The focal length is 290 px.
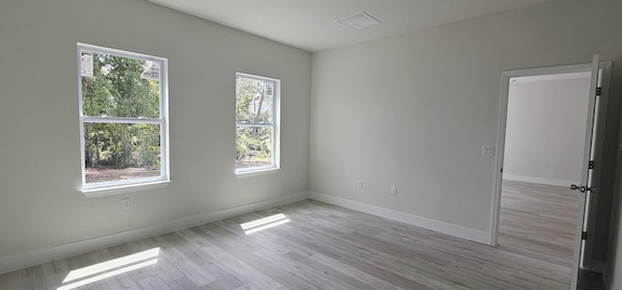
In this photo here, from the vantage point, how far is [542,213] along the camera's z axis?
4.86m

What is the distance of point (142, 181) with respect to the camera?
11.1 feet

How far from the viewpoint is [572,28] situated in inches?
116

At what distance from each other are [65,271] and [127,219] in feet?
2.38

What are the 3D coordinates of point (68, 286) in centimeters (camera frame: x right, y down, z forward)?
(-202, 118, 235)

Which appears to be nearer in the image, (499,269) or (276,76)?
(499,269)

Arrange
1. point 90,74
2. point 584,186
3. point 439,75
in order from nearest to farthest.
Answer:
1. point 584,186
2. point 90,74
3. point 439,75

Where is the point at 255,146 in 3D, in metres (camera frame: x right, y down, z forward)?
(-0.90, 0.03, 4.62)

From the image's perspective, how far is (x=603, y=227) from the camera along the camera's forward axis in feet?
9.27

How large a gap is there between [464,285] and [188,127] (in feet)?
11.4

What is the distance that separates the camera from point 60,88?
8.86ft

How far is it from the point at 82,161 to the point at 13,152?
51 cm

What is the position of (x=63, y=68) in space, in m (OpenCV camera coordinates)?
(-2.38, -0.73, 2.71)

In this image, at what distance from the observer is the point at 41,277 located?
8.07 ft

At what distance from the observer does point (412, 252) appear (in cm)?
320

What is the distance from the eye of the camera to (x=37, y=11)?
2.55 m

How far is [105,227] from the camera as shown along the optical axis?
120 inches

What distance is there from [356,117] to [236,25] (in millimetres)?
2274

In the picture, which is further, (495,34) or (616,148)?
(495,34)

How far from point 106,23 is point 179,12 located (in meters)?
0.83

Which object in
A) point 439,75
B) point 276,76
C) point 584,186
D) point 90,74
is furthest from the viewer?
point 276,76

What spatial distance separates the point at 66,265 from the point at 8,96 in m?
1.61
